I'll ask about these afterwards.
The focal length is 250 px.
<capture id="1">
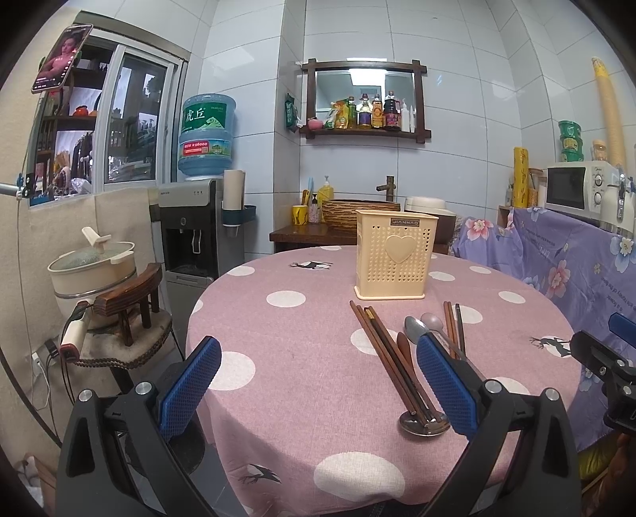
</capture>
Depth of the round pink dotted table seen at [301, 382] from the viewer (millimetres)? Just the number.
235
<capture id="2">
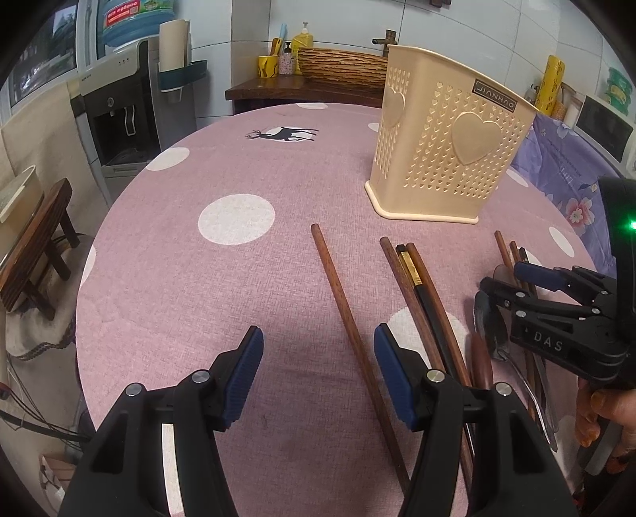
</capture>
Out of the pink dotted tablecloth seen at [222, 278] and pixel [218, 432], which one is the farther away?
pink dotted tablecloth seen at [222, 278]
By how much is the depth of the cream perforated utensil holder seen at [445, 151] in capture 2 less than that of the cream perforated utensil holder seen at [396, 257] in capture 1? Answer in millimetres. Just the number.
241
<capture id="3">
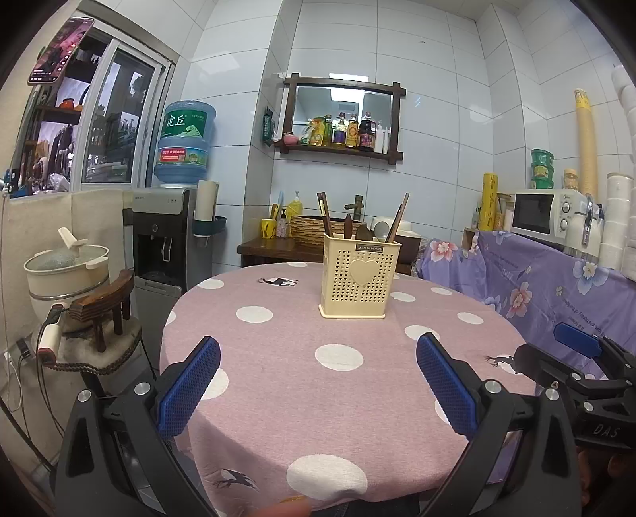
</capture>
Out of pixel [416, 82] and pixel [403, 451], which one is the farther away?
pixel [416, 82]
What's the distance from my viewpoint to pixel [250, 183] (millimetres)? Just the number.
1119
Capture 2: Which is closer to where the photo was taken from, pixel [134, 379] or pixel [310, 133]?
pixel [134, 379]
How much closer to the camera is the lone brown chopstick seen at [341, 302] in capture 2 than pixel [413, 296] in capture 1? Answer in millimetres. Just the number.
273
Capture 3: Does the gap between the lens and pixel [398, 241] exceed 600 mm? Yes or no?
yes
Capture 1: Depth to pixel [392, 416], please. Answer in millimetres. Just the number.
185
